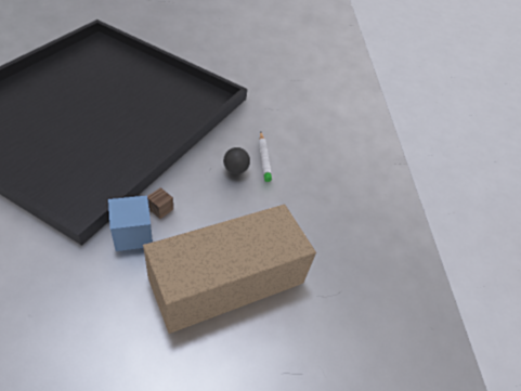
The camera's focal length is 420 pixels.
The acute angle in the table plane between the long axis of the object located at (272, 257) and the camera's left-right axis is 26 degrees.
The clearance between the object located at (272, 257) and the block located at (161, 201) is 7 centimetres.
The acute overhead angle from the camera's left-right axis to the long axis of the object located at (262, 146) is 84 degrees.
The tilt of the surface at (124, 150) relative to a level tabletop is 0 degrees.
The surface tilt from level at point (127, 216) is 0 degrees.
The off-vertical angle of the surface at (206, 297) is 0 degrees.
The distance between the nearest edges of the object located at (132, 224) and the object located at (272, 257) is 3 centimetres.
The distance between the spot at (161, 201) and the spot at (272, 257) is 14 centimetres.
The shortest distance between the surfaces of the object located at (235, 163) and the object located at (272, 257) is 9 centimetres.
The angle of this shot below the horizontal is 47 degrees.
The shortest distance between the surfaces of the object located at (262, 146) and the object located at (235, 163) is 2 centimetres.
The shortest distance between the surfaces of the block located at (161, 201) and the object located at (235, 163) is 8 centimetres.
